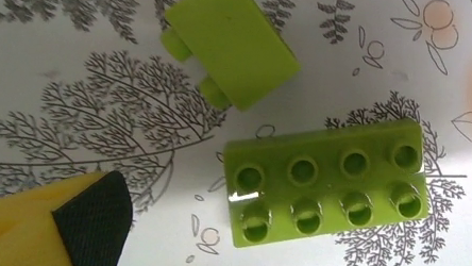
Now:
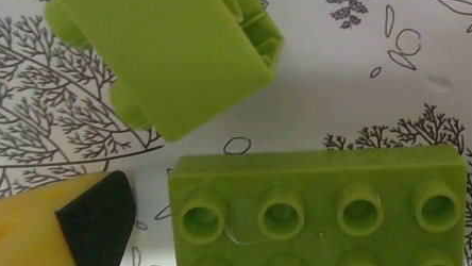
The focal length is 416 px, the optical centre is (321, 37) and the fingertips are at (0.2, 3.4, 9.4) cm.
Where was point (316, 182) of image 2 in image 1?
[324, 146]
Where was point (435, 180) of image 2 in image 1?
[402, 138]
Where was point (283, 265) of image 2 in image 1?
[305, 209]
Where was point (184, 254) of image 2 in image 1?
[238, 206]
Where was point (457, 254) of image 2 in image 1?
[422, 189]
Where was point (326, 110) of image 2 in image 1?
[325, 100]
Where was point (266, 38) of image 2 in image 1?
[290, 50]
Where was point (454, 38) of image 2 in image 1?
[405, 45]
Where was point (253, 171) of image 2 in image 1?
[281, 144]
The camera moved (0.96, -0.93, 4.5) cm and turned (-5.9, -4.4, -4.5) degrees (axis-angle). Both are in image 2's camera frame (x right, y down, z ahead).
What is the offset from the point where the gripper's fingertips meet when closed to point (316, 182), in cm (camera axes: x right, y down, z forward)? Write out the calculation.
In image 1: (324, 146)
Lens distortion: small
Without the rotation = (324, 146) rotated by (5.9, 4.4, 4.5) degrees = (349, 103)
Disparity in y = 103 - 182 = -79 px
Pixels from centre = 103 - 37 = 66 px
Depth = (focal length * move down - pixels from centre * move ahead) / disparity = (416 * (-0.93) - 66 * 4.5) / (-79) = (-386.88 - 297) / (-79) = -683.88 / (-79) = 8.7 cm
Right of the camera = (x - centre x) * depth / focal length = (316 - 321) * 8.7 / 416 = -0.1 cm
Down from the camera = (y - centre y) * depth / focal length = (182 - 37) * 8.7 / 416 = 3.0 cm
Offset = (right, down, depth) - fingertips = (-0.1, 3.0, 8.7) - (0.2, 3.4, 9.4) = (-0.3, -0.4, -0.7) cm
Between the fingers? yes
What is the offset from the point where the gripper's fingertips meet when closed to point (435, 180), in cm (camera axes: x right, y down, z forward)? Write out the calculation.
In image 1: (402, 138)
Lens distortion: small
Without the rotation = (402, 138) rotated by (5.9, 4.4, 4.5) degrees = (427, 102)
Disparity in y = 102 - 180 = -78 px
Pixels from centre = 102 - 37 = 65 px
Depth = (focal length * move down - pixels from centre * move ahead) / disparity = (416 * (-0.93) - 65 * 4.5) / (-78) = (-386.88 - 292.5) / (-78) = -679.38 / (-78) = 8.7 cm
Right of the camera = (x - centre x) * depth / focal length = (435 - 321) * 8.7 / 416 = 2.4 cm
Down from the camera = (y - centre y) * depth / focal length = (180 - 37) * 8.7 / 416 = 3.0 cm
Offset = (right, down, depth) - fingertips = (2.4, 3.0, 8.7) - (0.2, 3.4, 9.4) = (2.2, -0.4, -0.7) cm
Between the fingers? maybe
